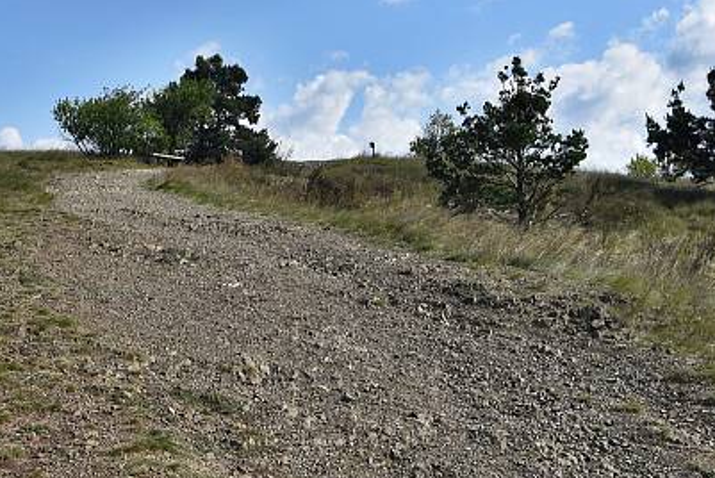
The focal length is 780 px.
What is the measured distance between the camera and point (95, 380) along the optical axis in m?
6.16

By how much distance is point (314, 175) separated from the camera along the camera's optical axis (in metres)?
30.3

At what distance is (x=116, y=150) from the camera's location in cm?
3776

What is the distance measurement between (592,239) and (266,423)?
924 centimetres

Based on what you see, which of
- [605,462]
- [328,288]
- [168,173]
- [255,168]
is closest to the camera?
[605,462]

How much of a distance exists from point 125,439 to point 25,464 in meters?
0.70

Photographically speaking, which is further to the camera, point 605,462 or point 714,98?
point 714,98

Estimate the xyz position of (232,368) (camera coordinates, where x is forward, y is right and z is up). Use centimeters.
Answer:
(688, -111, -113)

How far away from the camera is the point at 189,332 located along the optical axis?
25.4ft

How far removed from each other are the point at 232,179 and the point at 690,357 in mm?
18565

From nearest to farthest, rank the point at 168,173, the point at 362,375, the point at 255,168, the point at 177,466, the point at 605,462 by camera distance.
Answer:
the point at 177,466, the point at 605,462, the point at 362,375, the point at 168,173, the point at 255,168

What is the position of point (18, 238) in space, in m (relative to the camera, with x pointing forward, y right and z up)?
(11.42, -5.17, 0.00)

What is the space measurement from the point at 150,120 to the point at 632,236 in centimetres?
2949

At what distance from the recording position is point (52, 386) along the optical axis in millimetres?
5910

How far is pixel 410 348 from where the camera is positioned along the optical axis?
8.06 metres

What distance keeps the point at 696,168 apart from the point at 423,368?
43442mm

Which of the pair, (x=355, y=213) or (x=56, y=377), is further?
(x=355, y=213)

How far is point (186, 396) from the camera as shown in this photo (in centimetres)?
616

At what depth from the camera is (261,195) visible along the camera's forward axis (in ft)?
66.4

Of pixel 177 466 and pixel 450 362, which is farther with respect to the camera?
pixel 450 362

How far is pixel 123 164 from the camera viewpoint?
32.5 meters

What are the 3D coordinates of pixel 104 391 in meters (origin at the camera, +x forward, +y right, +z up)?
(5.98, -1.97, -1.19)

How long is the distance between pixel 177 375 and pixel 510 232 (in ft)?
28.0
